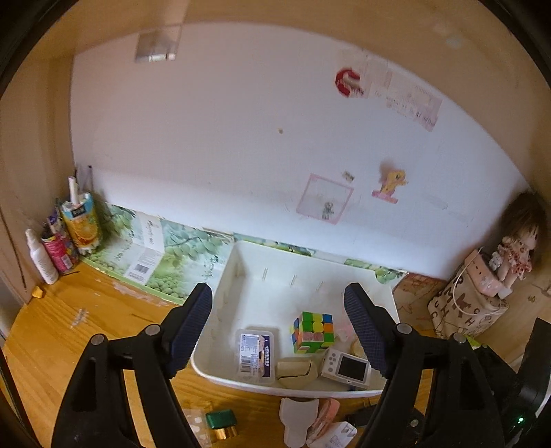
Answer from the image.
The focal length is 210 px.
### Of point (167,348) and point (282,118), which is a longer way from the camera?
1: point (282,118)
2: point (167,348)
1

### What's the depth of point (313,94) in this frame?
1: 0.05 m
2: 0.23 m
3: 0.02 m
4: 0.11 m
2

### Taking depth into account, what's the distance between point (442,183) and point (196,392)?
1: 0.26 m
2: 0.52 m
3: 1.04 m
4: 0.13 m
2

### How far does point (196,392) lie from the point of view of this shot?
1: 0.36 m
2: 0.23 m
2

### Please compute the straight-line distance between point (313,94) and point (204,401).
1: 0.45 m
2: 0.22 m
1

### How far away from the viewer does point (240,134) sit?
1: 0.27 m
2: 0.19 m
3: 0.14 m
1

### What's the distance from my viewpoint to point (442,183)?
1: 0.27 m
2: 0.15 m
1

